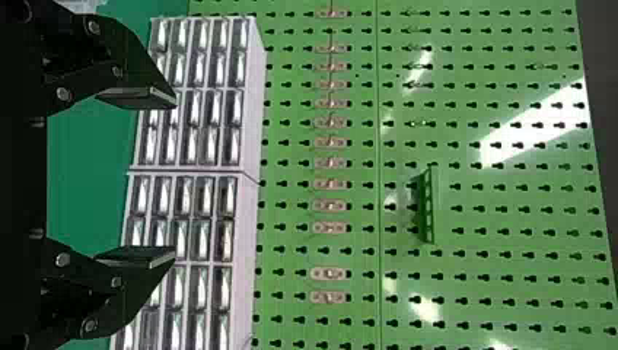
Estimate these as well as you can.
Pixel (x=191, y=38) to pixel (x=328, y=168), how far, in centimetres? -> 40.3 centimetres
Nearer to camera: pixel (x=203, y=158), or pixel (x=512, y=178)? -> Pixel (x=203, y=158)
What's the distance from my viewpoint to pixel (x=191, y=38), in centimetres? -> 64.5 centimetres
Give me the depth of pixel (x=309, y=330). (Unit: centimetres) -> 67.8 centimetres
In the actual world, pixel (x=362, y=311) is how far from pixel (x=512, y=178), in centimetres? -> 45.5 centimetres
